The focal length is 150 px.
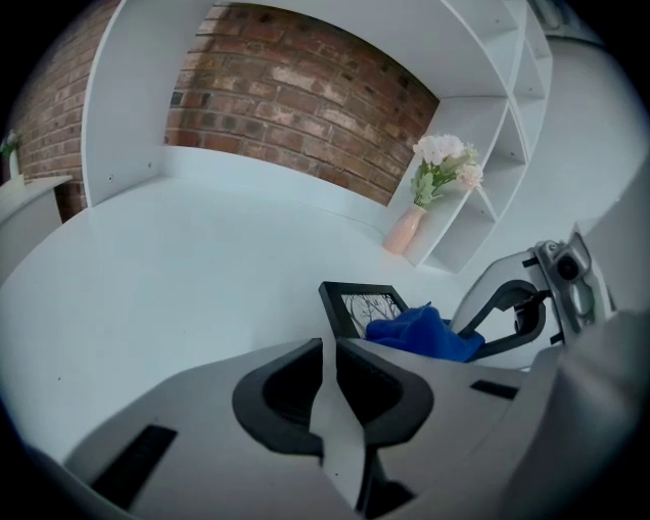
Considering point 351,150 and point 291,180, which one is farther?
point 351,150

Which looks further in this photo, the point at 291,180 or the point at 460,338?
the point at 291,180

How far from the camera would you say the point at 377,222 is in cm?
51.5

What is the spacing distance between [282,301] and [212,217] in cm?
18.2

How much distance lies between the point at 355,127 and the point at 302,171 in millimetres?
216

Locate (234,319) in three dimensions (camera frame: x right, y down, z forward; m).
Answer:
(-0.070, 0.046, 0.106)

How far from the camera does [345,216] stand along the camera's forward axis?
47.6cm

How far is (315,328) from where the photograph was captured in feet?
0.420

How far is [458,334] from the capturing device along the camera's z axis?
0.304 ft

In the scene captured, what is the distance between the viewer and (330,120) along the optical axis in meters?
0.357

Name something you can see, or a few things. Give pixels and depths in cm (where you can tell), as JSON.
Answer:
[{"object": "brick wall", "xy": [295, 90]}, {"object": "cloth", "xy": [423, 334], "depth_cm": 8.9}]

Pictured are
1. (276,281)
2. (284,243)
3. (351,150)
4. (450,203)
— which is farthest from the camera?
(351,150)

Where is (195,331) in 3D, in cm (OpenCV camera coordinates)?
(-9.1, 5.0, 8.4)

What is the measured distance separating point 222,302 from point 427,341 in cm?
15.8

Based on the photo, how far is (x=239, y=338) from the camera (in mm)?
96

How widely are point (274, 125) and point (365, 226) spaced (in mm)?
404

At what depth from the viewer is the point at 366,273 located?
0.240 meters

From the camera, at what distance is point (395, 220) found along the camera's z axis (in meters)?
0.447
